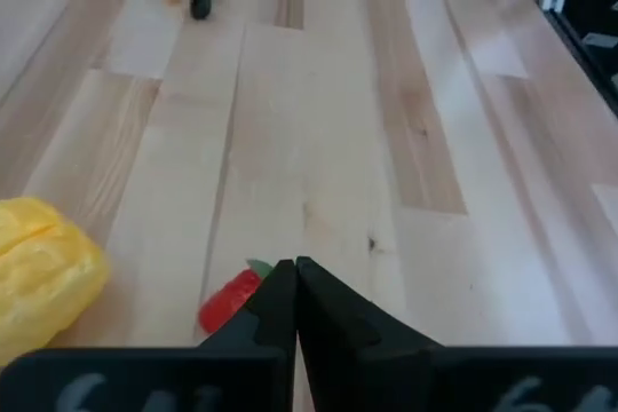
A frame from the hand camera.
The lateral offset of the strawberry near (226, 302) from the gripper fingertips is 0.9 in left.
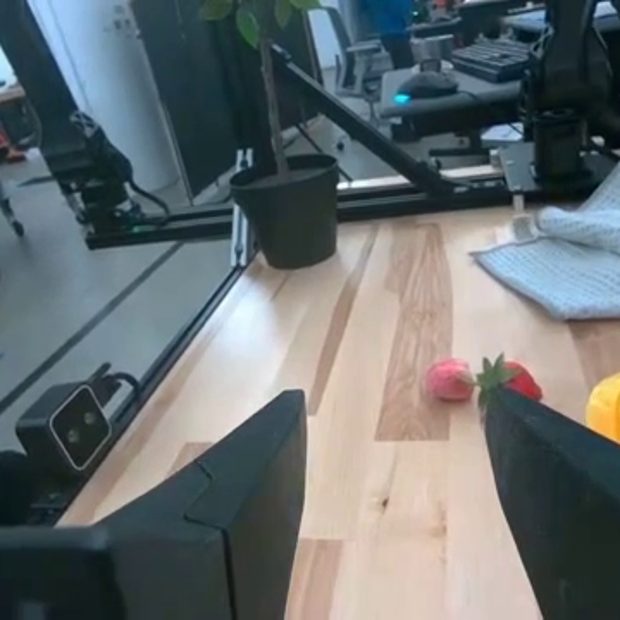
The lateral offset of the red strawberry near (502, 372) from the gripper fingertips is 3.3 in right.
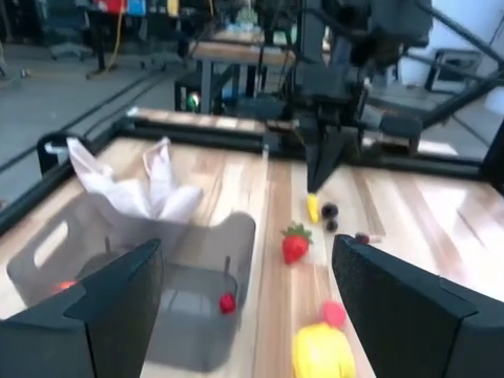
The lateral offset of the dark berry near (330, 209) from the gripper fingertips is 6.1 in right.
